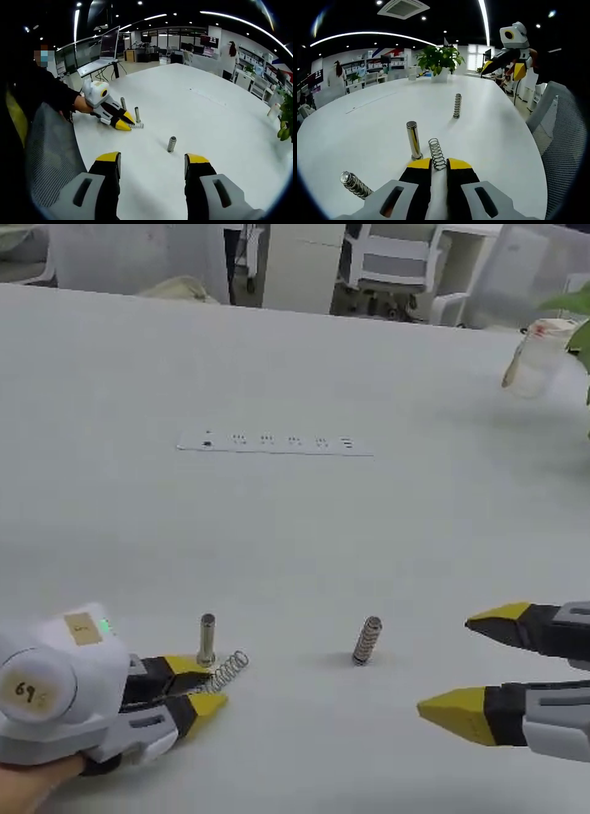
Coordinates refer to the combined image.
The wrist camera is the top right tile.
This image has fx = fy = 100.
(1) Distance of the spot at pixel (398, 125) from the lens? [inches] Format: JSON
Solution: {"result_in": 7.8}
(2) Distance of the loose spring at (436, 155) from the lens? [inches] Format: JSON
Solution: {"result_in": 5.1}
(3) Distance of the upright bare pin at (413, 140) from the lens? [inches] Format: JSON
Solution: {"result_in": 4.1}
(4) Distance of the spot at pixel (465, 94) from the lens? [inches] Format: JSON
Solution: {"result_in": 17.5}
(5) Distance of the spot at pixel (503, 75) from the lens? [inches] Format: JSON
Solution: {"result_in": 95.9}
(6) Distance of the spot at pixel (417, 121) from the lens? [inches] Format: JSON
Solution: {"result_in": 8.4}
